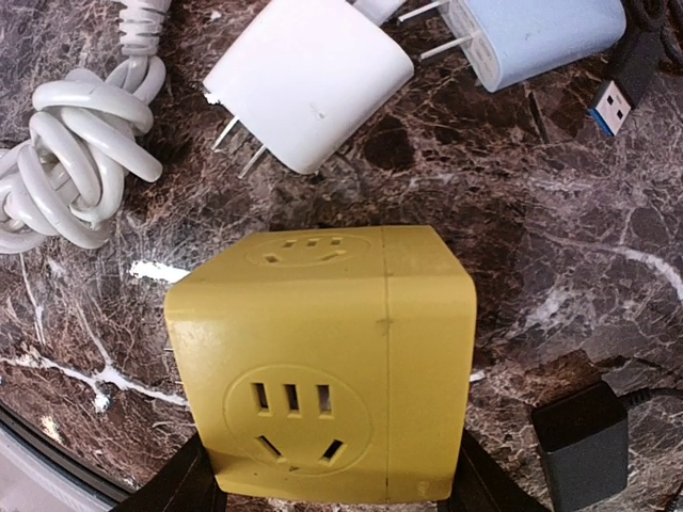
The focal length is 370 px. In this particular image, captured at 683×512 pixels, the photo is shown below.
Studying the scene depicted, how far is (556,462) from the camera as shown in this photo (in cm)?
10.0

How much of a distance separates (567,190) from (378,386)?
0.290 feet

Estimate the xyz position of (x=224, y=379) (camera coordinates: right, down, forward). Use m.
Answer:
(-0.022, 0.025, 0.071)

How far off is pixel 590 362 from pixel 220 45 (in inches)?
7.13

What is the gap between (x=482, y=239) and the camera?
11.1 centimetres

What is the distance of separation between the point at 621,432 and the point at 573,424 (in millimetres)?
20

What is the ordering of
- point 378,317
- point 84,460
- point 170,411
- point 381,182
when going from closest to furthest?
point 378,317, point 381,182, point 170,411, point 84,460

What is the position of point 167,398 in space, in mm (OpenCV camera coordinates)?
(-82, 71, 162)

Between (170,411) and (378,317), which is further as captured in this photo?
(170,411)

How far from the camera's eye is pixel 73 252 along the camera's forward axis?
15.1 cm

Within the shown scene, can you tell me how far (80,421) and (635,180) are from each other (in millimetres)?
326

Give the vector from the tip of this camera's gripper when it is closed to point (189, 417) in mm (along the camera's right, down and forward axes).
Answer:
(-71, 28, 69)

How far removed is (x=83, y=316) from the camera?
0.16 meters

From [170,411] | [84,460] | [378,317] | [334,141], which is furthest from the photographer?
[84,460]

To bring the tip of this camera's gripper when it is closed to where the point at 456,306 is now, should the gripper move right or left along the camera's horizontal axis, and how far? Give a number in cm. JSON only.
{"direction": "right", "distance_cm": 2.2}

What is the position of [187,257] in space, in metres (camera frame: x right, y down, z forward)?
(-0.056, 0.000, 0.136)

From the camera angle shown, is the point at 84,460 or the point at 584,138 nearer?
the point at 584,138

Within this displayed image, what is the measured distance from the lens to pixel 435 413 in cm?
6.9

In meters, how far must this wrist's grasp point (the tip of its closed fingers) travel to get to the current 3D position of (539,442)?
0.08

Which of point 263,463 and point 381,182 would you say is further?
point 381,182

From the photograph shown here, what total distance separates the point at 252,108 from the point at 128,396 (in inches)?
6.59

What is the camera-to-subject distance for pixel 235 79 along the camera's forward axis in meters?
0.09

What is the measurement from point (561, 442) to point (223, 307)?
121 millimetres

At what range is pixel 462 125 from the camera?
10.3 centimetres

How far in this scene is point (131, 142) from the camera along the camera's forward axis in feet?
0.31

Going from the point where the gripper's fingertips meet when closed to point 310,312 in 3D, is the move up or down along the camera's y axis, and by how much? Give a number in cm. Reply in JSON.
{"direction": "up", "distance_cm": 4.2}

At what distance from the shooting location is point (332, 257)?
0.08 m
